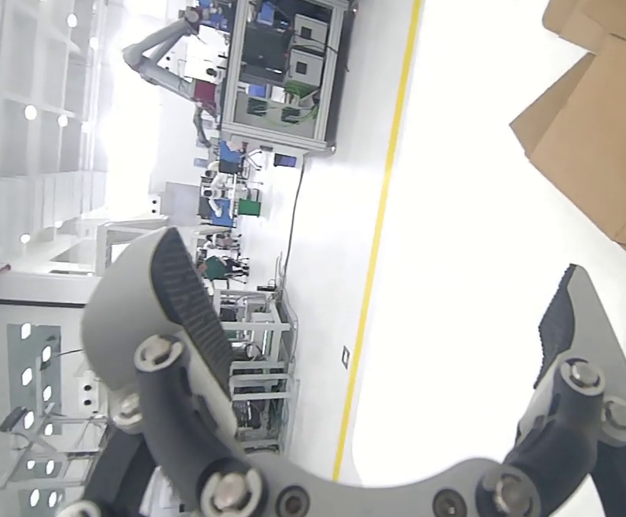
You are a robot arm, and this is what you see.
Operator: Tell me how far into the scene the spot at pixel (318, 443) sits, measured from the camera. Use cm. Leave out the unit.
Robot: 291
Operator: Tell me how far into the scene the spot at pixel (245, 46) sits, measured from the camera. Use cm. Leave out the unit.
Robot: 325
Operator: Tell me how far into the scene the spot at pixel (500, 139) sits, measured from the camera. Use cm. Leave out the unit.
Robot: 31
